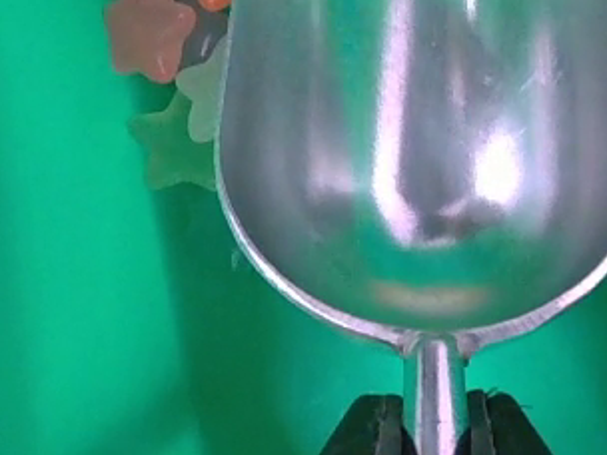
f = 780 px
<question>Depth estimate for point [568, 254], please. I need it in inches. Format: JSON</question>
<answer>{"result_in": 3.8}</answer>
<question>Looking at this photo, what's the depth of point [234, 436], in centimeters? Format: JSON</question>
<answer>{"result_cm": 15.8}</answer>
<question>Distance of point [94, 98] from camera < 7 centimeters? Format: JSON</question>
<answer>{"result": false}</answer>
